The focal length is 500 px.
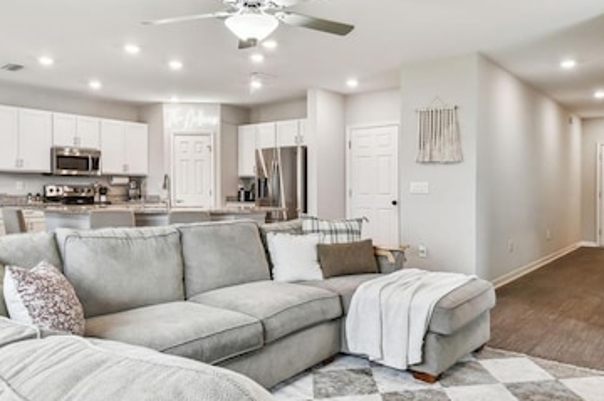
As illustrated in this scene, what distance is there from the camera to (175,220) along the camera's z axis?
201 inches

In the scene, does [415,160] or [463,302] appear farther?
[415,160]

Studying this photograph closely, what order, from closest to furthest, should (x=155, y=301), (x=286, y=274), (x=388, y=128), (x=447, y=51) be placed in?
1. (x=155, y=301)
2. (x=286, y=274)
3. (x=447, y=51)
4. (x=388, y=128)

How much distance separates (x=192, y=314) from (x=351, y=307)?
1135 millimetres

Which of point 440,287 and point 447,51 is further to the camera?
point 447,51

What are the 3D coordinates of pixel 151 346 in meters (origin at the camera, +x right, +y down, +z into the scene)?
(-0.67, 0.64, 2.16)

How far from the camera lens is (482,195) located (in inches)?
213

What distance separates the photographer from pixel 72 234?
2.67 m

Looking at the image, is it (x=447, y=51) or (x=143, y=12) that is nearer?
(x=143, y=12)

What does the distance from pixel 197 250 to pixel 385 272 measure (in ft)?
4.86

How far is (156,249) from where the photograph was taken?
2961 millimetres

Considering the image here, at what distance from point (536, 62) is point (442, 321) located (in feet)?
13.2

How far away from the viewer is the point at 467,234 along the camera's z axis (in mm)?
5306

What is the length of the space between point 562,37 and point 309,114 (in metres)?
3.27

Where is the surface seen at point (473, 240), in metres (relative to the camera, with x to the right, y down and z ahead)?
(1.78, 0.42, 5.27)

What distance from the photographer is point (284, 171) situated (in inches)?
287

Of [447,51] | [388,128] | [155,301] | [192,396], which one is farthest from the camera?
[388,128]

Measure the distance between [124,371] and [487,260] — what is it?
5.44 metres

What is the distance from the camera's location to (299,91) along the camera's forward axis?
23.8 ft

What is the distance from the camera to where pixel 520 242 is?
662cm

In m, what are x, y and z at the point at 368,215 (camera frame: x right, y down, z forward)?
(0.93, 0.22, 7.15)

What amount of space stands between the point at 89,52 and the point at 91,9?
1305 millimetres

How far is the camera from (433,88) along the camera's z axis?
553 centimetres
